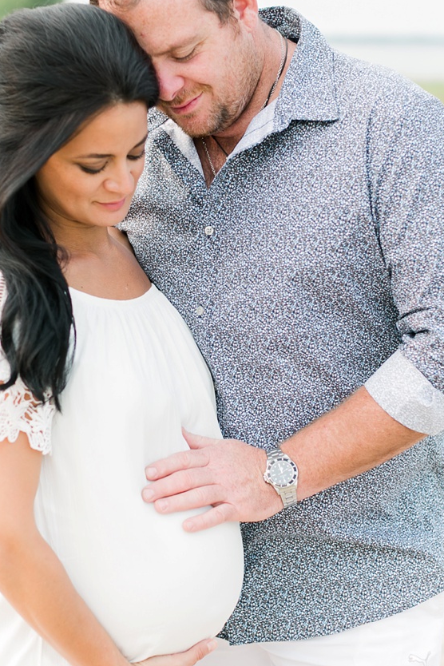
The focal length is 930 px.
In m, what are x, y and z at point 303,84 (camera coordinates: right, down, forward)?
(0.18, -0.55, 2.04)

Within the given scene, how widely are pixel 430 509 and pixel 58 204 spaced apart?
1106 mm

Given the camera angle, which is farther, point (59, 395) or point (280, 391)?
point (280, 391)

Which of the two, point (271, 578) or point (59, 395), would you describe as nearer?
point (59, 395)

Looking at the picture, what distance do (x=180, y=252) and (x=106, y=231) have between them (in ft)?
0.58

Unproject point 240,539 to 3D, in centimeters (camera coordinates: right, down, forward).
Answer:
(4, 44, 203)

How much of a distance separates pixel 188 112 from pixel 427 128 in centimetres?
54

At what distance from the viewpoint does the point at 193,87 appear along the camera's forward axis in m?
2.03

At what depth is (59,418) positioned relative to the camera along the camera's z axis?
1.71 metres

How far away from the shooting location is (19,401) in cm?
161

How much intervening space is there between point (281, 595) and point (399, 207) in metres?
0.94

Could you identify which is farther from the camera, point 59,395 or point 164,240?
point 164,240

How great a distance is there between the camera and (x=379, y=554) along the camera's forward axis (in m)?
2.13

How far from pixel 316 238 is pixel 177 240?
357 mm

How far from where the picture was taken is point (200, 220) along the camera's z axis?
212 cm

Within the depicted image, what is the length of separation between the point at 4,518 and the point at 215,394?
0.65 metres

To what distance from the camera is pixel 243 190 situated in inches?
81.2

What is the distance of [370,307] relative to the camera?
203cm

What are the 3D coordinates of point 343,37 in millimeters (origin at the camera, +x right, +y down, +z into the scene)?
(3772, -9159, 28531)

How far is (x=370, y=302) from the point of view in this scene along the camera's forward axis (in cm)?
203

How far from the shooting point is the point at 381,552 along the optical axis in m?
2.13
